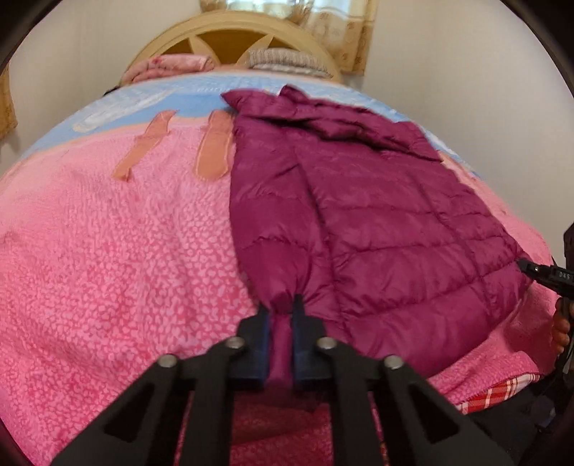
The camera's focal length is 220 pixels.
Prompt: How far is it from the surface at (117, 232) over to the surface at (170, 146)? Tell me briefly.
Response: About 14.9 centimeters, straight-line.

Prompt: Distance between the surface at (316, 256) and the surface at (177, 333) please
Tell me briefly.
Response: About 8.8 centimeters apart.

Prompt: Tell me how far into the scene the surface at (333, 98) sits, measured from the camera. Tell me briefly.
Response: Estimated at 62.2 centimeters.

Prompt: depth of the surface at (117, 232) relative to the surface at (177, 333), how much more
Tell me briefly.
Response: Roughly 2.8 centimeters.

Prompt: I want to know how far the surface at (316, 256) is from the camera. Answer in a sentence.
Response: I'd say 12.7 centimeters.

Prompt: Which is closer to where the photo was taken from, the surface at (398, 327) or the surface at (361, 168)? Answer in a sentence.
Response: I'd say the surface at (398, 327).

